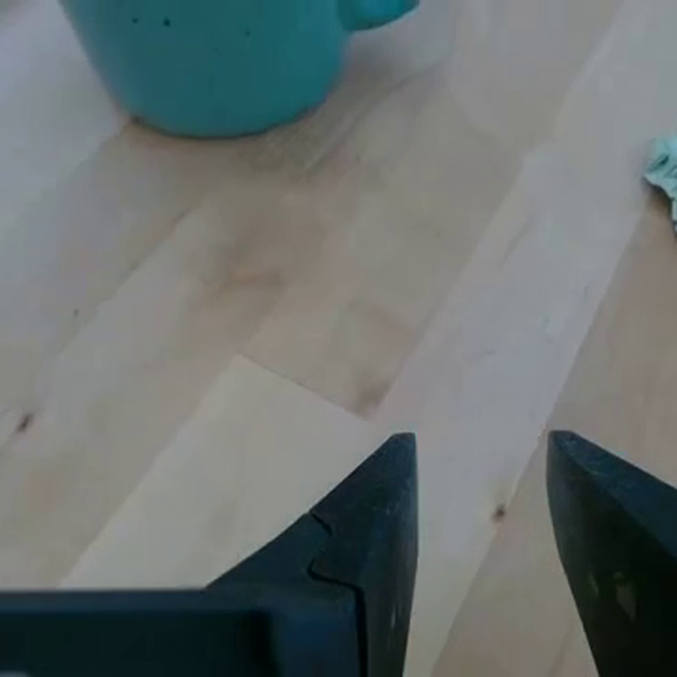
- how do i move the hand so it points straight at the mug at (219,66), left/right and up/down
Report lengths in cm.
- Move the gripper 7.7 centimetres left and 7.3 centimetres up.
